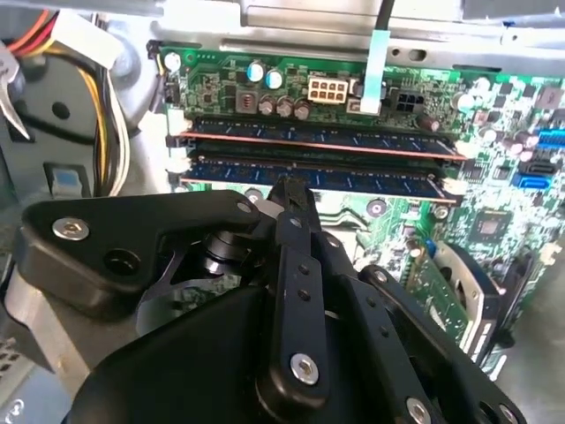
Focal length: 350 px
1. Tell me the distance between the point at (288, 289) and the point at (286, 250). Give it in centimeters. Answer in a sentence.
The straight-line distance between the point at (288, 289) and the point at (286, 250) is 1.7 centimeters.
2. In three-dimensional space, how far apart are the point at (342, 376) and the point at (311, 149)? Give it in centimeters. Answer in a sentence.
Going straight from the point at (342, 376) to the point at (311, 149) covers 13.6 centimeters.
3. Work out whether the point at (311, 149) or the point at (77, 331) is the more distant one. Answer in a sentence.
Of the two, the point at (311, 149) and the point at (77, 331), the farther is the point at (311, 149).
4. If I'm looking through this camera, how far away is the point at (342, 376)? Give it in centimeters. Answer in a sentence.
The estimated depth of the point at (342, 376) from the camera is 7.2 centimeters.
